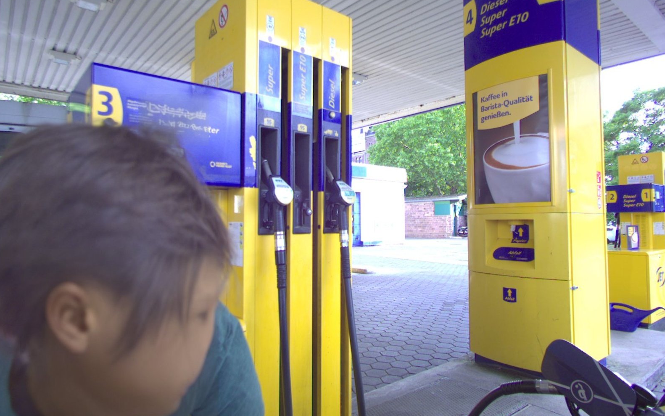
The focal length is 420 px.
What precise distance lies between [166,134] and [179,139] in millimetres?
38

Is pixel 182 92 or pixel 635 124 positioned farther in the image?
pixel 635 124

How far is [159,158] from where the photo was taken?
1.21m

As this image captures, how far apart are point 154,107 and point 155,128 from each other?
6 cm

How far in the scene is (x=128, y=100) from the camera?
118 centimetres

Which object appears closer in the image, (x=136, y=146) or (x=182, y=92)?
(x=136, y=146)

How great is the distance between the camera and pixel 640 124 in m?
26.3

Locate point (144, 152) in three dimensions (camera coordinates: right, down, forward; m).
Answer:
(-0.55, -0.16, 1.19)

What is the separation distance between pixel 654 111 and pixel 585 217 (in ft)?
90.7

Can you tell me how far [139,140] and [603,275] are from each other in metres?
6.05

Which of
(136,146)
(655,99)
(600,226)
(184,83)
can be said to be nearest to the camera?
(136,146)

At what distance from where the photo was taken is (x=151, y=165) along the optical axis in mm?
1201

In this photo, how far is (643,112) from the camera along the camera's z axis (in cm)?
2373

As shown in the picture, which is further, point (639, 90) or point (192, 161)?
point (639, 90)

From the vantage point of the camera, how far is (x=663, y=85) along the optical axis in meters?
22.6

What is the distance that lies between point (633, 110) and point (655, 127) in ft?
9.97

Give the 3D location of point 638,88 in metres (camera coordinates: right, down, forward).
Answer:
(16.91, -6.40, 23.64)

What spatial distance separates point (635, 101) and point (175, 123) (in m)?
28.0

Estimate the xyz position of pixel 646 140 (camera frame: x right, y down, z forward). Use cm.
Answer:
(1665, -348, 2273)

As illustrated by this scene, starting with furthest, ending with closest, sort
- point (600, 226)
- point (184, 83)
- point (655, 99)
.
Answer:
point (655, 99), point (600, 226), point (184, 83)

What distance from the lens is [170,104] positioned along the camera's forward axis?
125 centimetres

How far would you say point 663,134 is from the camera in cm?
2232

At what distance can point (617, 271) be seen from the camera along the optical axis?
5.41m
